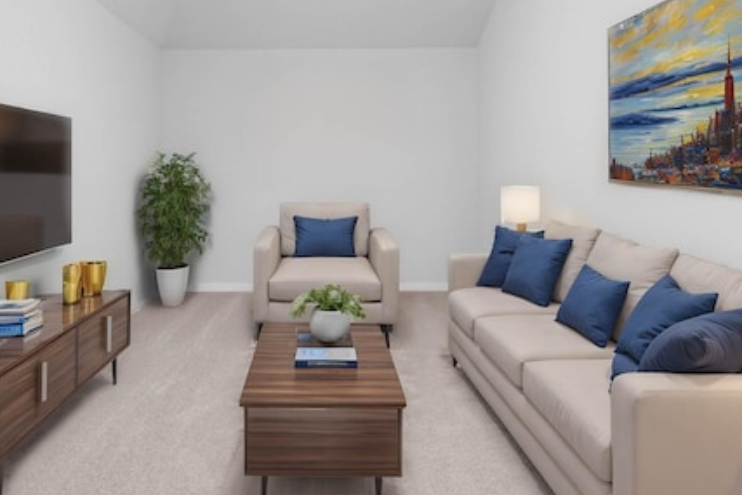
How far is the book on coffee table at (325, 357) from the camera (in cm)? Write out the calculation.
Edge pixels: (294, 357), (357, 357)
Physical size ≈ 26.1 cm
Size in the image = 357 − 294 = 63 px
Focal length ≈ 570 px
Distance from the camera = focal length × physical size / size in the image = 570 × 26.1 / 63 = 236.1 cm
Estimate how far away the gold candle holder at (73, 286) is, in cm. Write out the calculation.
Edge pixels: (72, 262), (71, 305)
Physical size ≈ 23.8 cm
Size in the image = √((72 − 71)² + (305 − 262)²) = 43 px
Distance from the camera = focal length × physical size / size in the image = 570 × 23.8 / 43 = 315.5 cm
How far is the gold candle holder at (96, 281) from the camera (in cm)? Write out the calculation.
Edge pixels: (94, 260), (94, 296)
Physical size ≈ 21.3 cm
Size in the image = 296 − 260 = 36 px
Distance from the camera = focal length × physical size / size in the image = 570 × 21.3 / 36 = 337.2 cm
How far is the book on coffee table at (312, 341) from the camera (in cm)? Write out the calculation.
Edge pixels: (296, 339), (352, 341)
Physical size ≈ 26.7 cm
Size in the image = √((352 − 296)² + (341 − 339)²) = 56 px
Distance from the camera = focal length × physical size / size in the image = 570 × 26.7 / 56 = 271.8 cm
